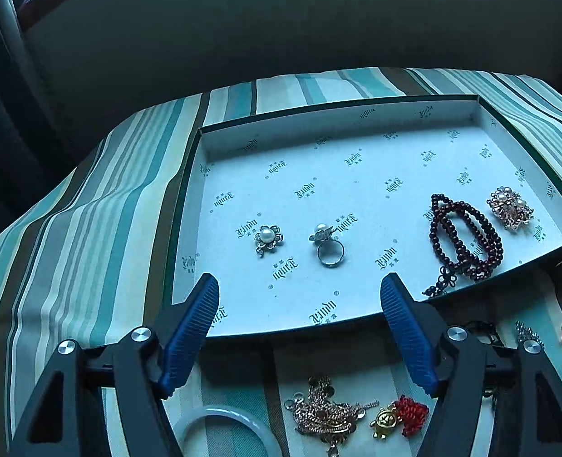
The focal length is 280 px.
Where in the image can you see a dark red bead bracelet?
(466, 239)

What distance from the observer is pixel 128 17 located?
1.454 ft

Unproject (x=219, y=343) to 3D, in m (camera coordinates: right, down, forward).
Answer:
(-0.036, 0.066, 0.148)

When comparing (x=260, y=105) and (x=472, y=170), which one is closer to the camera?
(x=472, y=170)

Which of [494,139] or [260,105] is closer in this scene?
[494,139]

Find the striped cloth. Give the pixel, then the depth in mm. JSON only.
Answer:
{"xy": [74, 232], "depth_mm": 254}

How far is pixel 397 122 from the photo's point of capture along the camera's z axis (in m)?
0.269

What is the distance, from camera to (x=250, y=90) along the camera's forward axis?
405 millimetres

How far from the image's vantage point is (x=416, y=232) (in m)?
0.193

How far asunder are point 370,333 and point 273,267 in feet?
0.262

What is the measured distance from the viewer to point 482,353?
60 millimetres

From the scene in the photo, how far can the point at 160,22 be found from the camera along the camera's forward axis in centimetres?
47.6

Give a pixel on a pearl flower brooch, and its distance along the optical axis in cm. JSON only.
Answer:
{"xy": [268, 237], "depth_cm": 20.5}

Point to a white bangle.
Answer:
[228,455]

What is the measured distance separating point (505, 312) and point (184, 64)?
0.746 meters

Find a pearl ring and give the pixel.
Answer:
(329,248)

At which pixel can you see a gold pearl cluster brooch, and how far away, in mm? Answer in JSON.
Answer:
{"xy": [510, 207], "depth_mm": 176}

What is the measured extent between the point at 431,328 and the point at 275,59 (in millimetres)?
686

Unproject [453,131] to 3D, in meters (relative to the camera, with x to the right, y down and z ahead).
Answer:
(0.194, -0.108, 0.258)

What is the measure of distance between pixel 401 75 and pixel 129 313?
50.0 cm

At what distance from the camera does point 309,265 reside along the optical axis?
19.3 cm

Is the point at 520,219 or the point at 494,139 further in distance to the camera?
the point at 494,139

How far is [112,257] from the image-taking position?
227 mm
